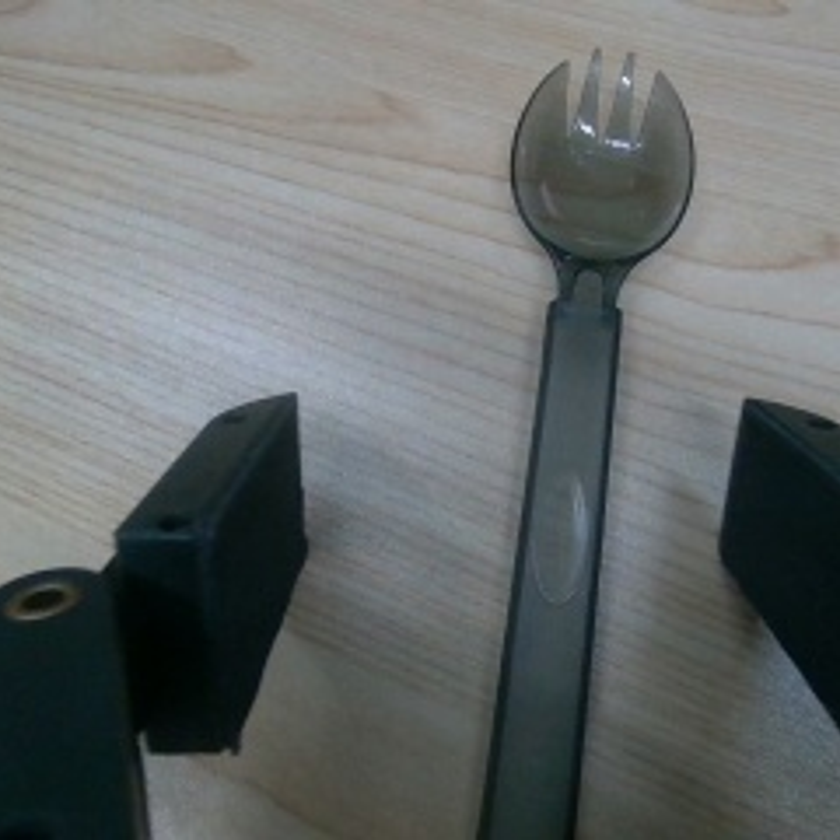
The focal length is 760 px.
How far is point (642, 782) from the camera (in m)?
0.09
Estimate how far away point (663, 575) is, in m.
0.10
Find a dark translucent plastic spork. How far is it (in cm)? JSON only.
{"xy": [603, 183], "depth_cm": 12.7}
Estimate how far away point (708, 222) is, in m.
0.13
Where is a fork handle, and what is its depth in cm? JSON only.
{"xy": [530, 796], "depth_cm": 9.2}
